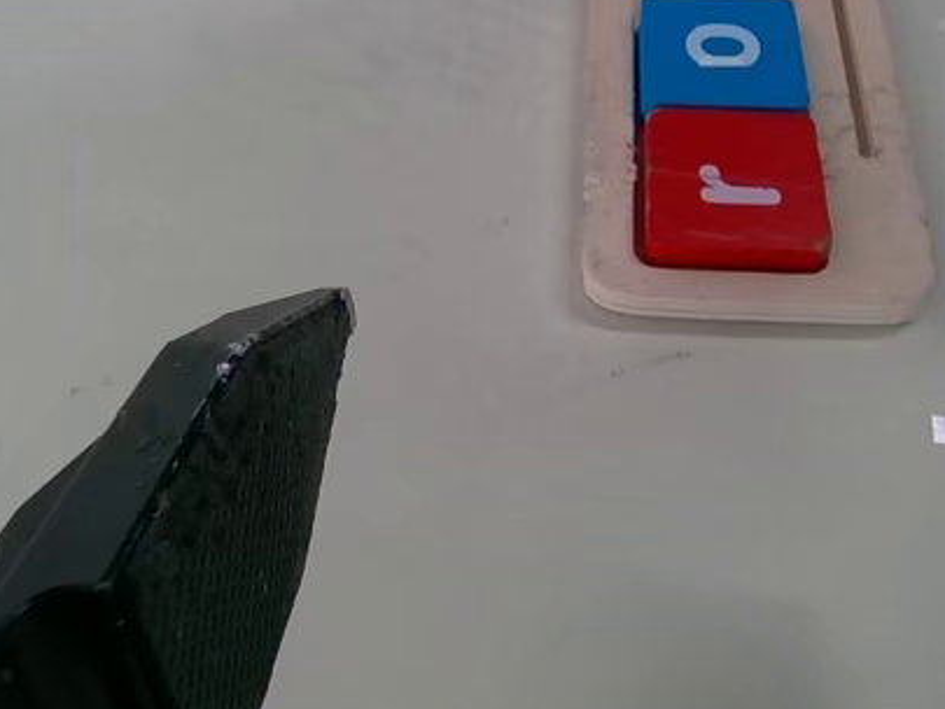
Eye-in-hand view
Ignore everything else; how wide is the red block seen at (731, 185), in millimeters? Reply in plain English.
For the red block seen at (731, 185), the width is 31 millimeters.
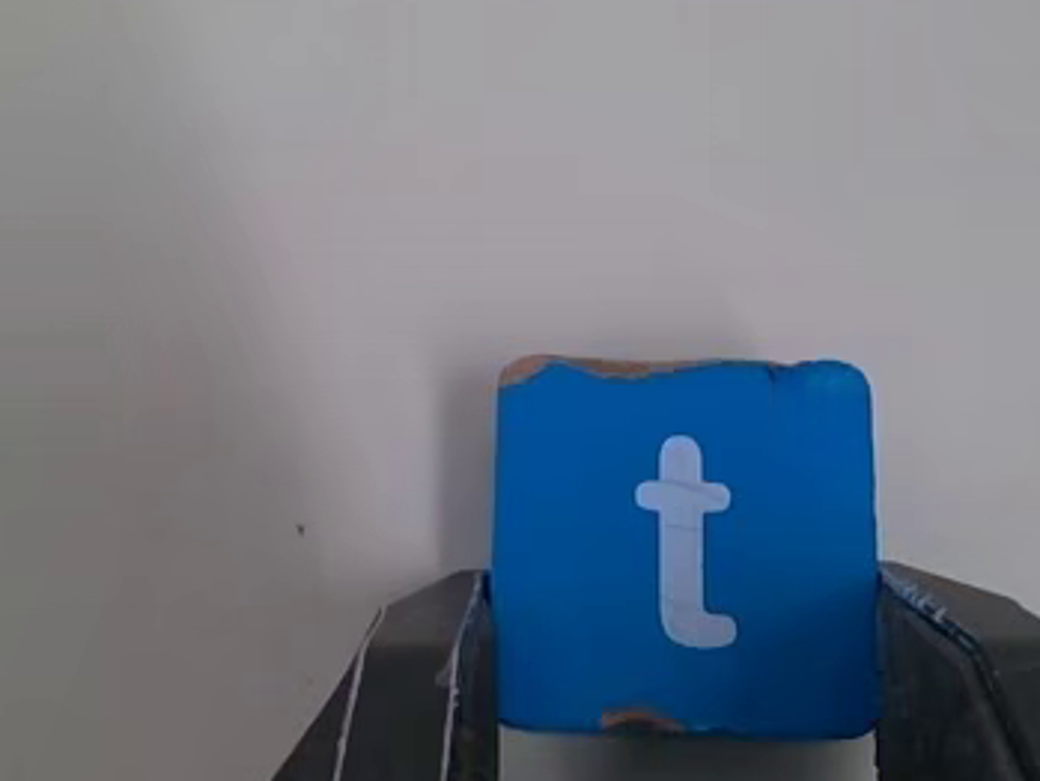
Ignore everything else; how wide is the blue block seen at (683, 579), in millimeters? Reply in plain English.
For the blue block seen at (683, 579), the width is 31 millimeters.
